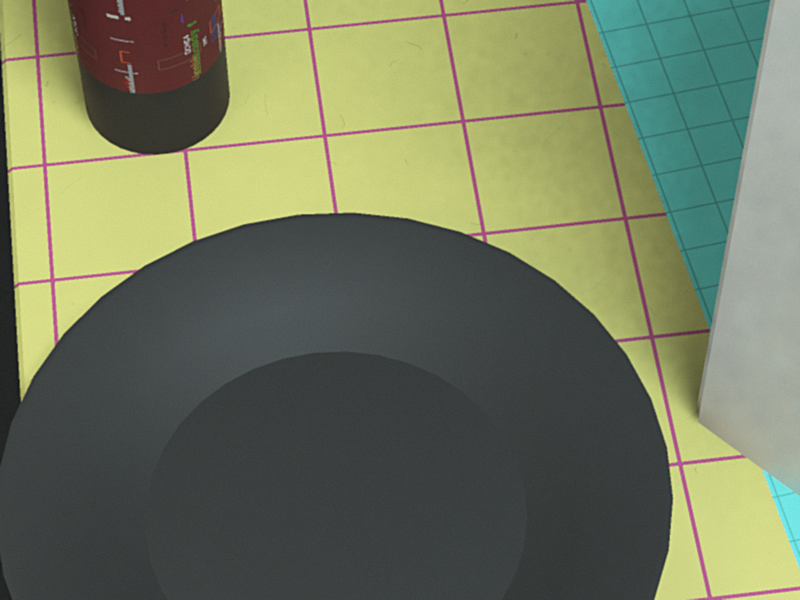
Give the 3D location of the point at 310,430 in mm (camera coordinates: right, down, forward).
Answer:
(-34, 49, 961)

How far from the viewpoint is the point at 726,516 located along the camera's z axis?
945 mm

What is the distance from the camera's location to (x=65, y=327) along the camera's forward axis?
99.3cm

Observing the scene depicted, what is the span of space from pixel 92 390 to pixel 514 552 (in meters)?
0.170

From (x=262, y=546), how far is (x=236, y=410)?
0.196 feet

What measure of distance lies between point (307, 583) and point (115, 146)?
0.219 meters

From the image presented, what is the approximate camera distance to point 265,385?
3.191 ft

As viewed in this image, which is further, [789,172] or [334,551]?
[334,551]

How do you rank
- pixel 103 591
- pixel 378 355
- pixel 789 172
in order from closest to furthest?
pixel 789 172, pixel 103 591, pixel 378 355

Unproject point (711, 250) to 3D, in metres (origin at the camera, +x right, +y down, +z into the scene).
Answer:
(0.124, -0.020, 1.012)

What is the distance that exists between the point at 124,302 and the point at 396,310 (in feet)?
0.343

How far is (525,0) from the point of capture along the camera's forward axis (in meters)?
1.086

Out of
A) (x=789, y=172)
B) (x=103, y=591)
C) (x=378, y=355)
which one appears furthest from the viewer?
(x=378, y=355)

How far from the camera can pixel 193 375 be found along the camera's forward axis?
97.2cm

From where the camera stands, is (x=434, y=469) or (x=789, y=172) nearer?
(x=789, y=172)

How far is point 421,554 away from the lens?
36.68 inches

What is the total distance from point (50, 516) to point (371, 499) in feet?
0.388

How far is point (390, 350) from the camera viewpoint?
0.980 metres

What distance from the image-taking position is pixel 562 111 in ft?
3.452

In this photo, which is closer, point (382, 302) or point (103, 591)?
point (103, 591)

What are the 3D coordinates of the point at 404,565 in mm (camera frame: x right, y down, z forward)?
(2, 97, 929)

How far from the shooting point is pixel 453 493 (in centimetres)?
94.6

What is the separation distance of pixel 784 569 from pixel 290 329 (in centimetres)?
20.9
